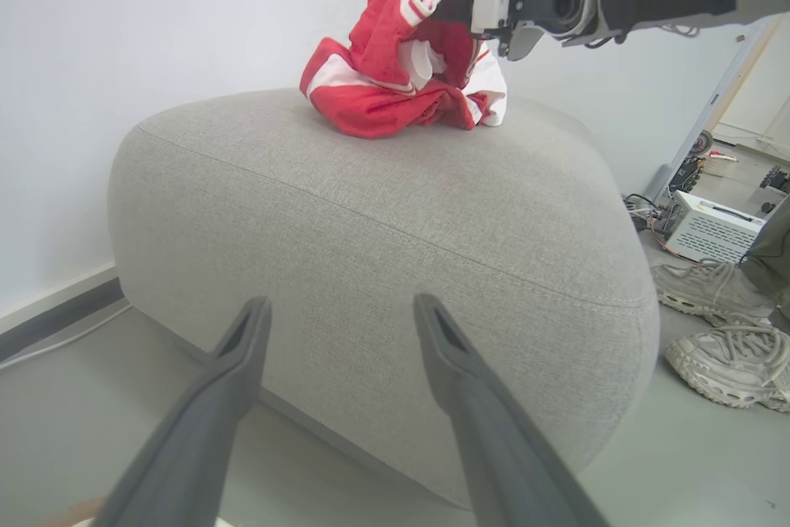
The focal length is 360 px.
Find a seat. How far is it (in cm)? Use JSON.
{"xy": [357, 241], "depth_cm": 27.7}
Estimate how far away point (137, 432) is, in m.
0.439
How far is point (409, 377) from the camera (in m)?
0.283
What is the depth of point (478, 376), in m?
0.078
